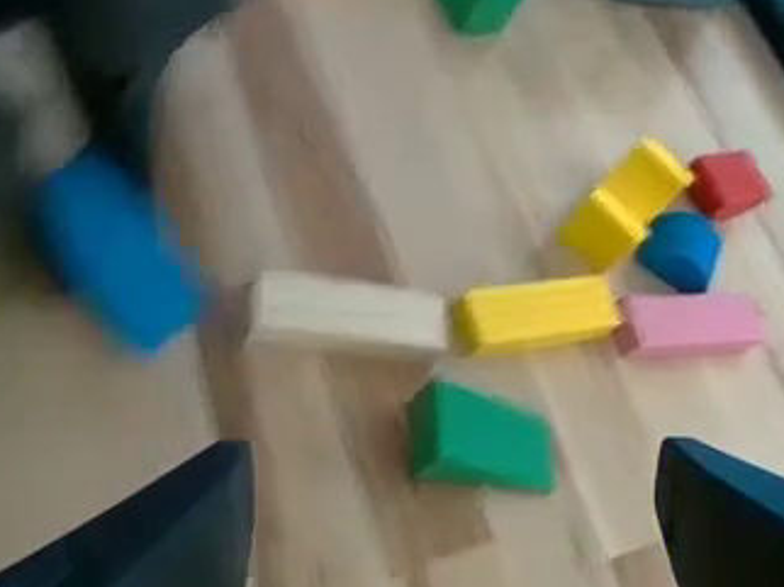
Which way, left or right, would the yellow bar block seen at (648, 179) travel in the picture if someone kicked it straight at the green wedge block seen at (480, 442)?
Left

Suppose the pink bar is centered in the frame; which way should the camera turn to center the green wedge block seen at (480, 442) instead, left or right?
Left

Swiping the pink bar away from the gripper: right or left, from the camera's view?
Right

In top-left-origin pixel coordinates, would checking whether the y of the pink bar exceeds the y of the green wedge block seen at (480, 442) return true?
No

